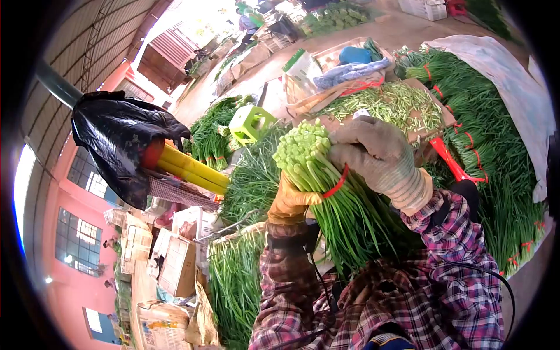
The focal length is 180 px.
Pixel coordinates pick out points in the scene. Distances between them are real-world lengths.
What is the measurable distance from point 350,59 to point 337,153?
1.056 meters

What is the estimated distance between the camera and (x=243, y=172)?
110.9 centimetres

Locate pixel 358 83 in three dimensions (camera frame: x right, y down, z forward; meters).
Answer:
(0.338, -0.453, 0.742)

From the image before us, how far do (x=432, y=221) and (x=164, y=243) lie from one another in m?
1.284

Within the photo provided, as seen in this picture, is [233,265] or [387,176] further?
[233,265]

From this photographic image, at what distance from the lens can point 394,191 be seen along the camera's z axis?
17.1cm

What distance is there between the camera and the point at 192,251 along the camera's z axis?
886mm

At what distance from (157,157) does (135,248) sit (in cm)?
146.6

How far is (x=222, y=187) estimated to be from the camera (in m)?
1.141

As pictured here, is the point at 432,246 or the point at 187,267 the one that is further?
the point at 187,267

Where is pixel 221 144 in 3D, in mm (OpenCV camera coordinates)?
(-658, -319, 1667)

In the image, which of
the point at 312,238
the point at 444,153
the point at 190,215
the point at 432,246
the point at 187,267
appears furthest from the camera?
the point at 190,215

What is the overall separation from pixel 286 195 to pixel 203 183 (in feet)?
3.175

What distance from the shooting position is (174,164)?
91.4 cm

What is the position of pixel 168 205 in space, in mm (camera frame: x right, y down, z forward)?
(-1541, 364, 1907)

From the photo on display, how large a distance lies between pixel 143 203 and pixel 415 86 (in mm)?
1467

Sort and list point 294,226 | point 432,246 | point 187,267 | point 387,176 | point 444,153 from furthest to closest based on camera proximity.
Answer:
point 187,267
point 444,153
point 294,226
point 432,246
point 387,176

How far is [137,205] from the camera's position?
70.7 cm

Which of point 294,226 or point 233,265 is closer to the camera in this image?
point 294,226

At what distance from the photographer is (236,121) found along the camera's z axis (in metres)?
1.408

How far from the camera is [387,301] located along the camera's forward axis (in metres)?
0.239

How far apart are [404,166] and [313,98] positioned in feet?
2.663

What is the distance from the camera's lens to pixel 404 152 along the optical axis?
0.492ft
